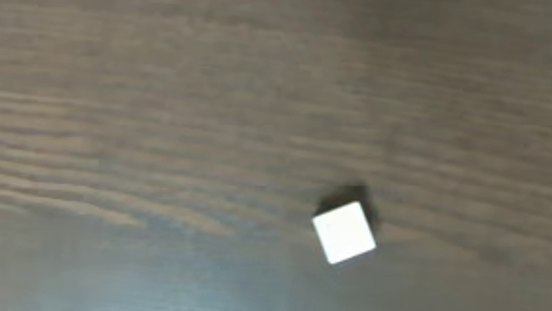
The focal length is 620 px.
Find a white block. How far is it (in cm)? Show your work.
Position in the image: (342, 226)
Endpoints: (335, 208), (353, 256)
Apparent size = √((353 − 335)² + (256 − 208)²) = 51 px
Real size ≈ 3.1 cm
Distance from the camera = focal length × real size ÷ apparent size = 620 × 3.1 ÷ 51 = 37.7 cm
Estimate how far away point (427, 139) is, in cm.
41.4
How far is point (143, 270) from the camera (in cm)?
40.4
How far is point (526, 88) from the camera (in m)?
0.418
